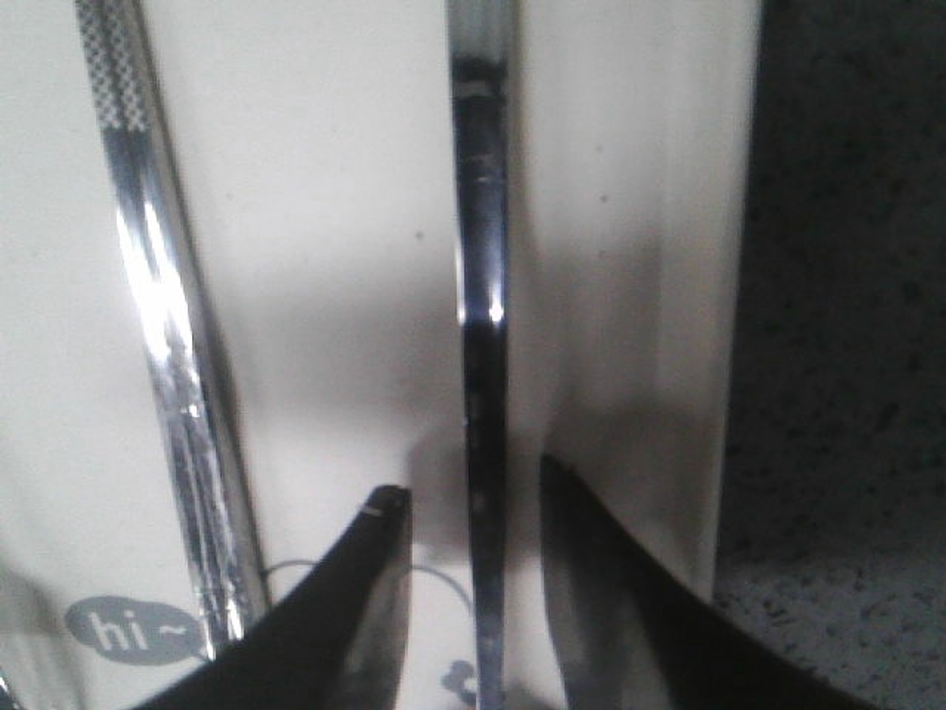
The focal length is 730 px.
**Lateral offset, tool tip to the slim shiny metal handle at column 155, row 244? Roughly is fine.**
left: 5 cm

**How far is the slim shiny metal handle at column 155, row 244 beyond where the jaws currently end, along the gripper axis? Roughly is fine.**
2 cm

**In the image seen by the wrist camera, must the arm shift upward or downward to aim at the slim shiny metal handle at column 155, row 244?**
up

